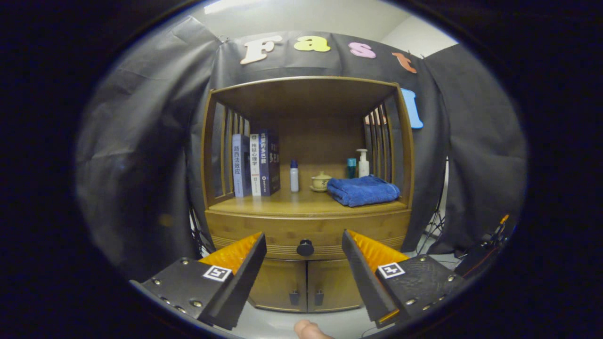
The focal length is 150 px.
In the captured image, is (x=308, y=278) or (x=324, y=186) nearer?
(x=308, y=278)

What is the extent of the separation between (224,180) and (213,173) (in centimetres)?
29.2

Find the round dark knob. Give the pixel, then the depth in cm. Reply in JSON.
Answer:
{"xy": [305, 247], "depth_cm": 28.9}

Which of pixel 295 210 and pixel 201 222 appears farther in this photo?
pixel 201 222

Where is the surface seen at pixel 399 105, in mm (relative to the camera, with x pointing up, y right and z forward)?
(220, 262, 321)

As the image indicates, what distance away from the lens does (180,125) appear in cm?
52.7

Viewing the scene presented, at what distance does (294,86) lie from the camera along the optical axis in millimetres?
358

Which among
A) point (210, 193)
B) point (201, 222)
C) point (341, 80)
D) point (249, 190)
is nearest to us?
point (341, 80)

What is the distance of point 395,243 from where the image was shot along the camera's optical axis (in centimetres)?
31.5

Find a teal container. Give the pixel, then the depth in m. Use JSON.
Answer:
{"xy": [351, 167], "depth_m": 0.587}

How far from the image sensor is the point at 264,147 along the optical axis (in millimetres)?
519

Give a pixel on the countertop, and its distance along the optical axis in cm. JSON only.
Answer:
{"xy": [292, 203], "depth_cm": 42.3}

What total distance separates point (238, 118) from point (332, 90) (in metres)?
0.379

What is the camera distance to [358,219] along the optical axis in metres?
0.314

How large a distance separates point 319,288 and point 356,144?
2.188 feet

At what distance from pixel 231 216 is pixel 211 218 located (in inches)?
2.64

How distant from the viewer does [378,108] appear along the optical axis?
0.470 meters

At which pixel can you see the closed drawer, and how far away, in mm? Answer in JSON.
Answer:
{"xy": [282, 231], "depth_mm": 323}

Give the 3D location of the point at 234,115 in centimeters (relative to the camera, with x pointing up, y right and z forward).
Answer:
(26.1, -26.4, 49.9)

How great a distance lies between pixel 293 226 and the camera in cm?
32.1

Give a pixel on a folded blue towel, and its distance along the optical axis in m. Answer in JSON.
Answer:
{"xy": [362, 190], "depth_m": 0.359}

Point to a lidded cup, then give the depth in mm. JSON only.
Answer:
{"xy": [321, 181], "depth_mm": 555}

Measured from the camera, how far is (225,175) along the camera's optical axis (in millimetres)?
467
